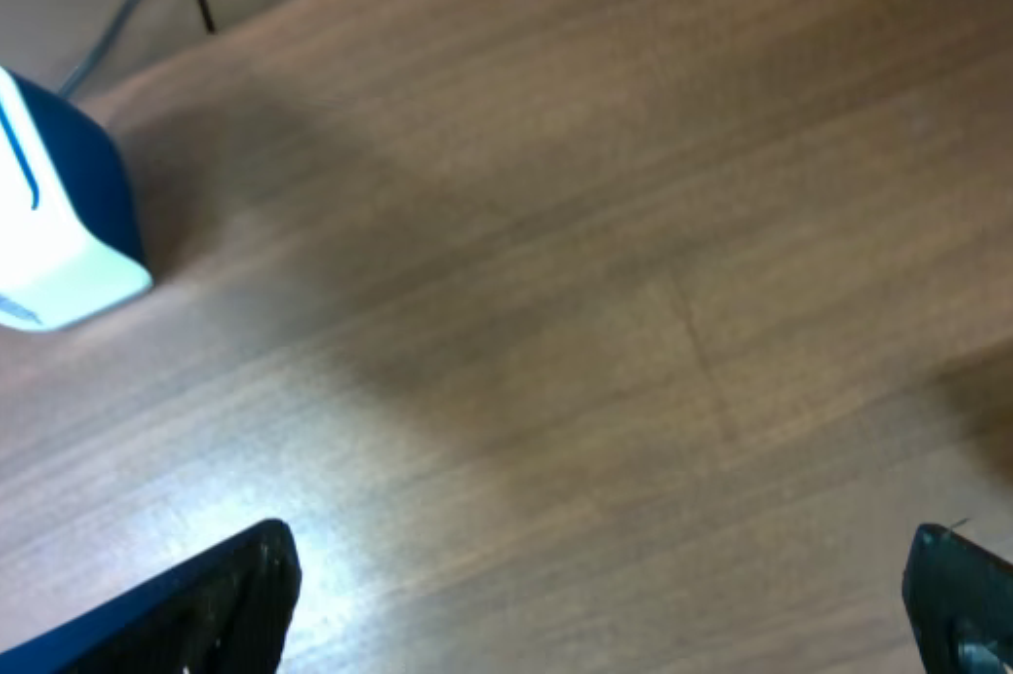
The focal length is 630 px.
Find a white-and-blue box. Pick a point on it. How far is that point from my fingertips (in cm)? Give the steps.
Where the fingertips would meet: at (599, 554), depth ≈ 9.5 cm
White-and-blue box: at (41, 205), depth ≈ 32.4 cm
Ahead = object depth − fingertip depth = 32.4 − 9.5 = 22.9 cm
Right of the fingertips ≈ -28.9 cm
Down from the fingertips ≈ -9.5 cm
Straight-line distance = √(ahead² + right² + down²) = √(22.9² + (-28.9)² + (-9.5)²) = 38.1 cm
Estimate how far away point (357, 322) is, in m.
0.349
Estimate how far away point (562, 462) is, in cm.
31.1
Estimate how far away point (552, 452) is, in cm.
31.3
